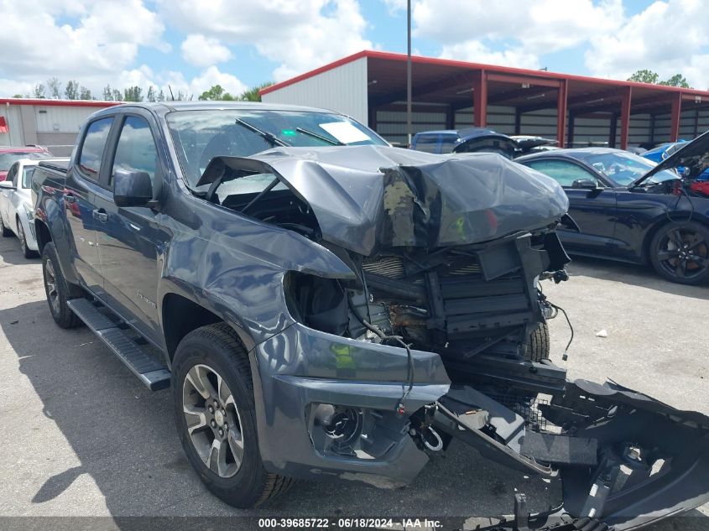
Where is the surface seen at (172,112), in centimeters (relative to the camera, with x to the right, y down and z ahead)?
(-115, -96, 356)

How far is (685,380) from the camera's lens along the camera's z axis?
13.3 feet

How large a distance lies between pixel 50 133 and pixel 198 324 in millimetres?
32459

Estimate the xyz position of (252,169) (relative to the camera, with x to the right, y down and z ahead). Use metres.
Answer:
(-0.48, -0.45, 2.64)

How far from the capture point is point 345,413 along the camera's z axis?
7.50 feet

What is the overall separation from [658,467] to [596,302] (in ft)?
11.5

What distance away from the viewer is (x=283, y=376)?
2.17 metres

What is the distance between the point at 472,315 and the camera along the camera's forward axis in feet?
9.48

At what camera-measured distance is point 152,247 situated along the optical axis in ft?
10.2

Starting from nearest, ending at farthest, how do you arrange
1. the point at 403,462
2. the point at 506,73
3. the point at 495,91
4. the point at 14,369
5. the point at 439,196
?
the point at 403,462, the point at 439,196, the point at 14,369, the point at 506,73, the point at 495,91

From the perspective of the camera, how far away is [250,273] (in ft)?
7.84

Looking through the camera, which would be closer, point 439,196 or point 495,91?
point 439,196

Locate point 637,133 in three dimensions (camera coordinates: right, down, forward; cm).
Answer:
(2104, -980, 4212)

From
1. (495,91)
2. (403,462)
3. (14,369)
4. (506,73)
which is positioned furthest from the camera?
(495,91)

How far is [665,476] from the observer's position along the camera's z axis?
2.43 metres

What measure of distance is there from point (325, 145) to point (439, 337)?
1670 mm

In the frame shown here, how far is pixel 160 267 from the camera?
3.00 m

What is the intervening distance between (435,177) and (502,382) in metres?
1.16

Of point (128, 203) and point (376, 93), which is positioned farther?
point (376, 93)

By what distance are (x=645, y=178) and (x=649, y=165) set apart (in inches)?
51.5

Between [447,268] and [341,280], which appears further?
[447,268]

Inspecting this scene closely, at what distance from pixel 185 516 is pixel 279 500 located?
1.43 ft

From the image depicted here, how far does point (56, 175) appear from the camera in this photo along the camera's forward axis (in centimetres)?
502
